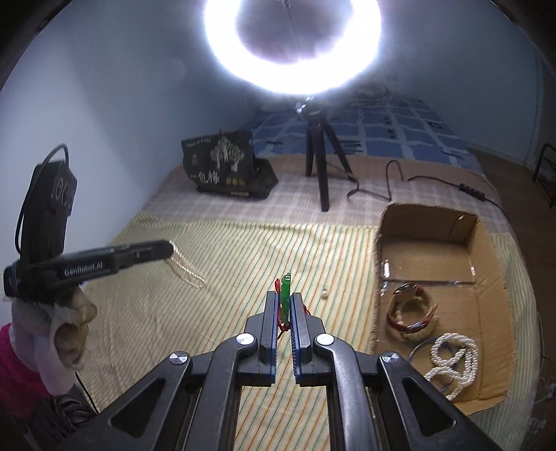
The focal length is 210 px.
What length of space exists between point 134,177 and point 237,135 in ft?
1.309

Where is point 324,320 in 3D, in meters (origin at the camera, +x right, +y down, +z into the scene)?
(0.055, 0.098, 0.247)

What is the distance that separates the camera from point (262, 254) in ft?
1.124

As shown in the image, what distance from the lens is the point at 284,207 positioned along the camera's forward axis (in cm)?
41.2

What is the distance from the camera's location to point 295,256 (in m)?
0.324

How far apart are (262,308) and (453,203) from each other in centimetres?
40.9

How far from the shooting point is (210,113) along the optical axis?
0.772 metres

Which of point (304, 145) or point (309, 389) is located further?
point (304, 145)

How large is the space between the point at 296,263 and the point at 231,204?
0.740ft

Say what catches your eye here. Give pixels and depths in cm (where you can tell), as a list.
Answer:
- red cord (277,284)
- coiled white pearl necklace (451,360)
- open brown cardboard box (431,222): 25.8 cm

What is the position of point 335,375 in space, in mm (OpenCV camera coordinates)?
(19, 45, 61)

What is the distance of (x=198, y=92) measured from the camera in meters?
0.674

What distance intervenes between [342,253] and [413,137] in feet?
1.922

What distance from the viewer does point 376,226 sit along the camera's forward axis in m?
0.327

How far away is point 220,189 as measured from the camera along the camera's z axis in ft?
1.574

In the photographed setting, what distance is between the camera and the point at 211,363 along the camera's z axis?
2.59 inches

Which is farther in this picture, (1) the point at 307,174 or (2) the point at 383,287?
(1) the point at 307,174

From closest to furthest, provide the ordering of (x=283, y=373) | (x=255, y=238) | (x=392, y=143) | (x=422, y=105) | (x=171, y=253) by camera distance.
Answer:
(x=171, y=253), (x=283, y=373), (x=255, y=238), (x=392, y=143), (x=422, y=105)
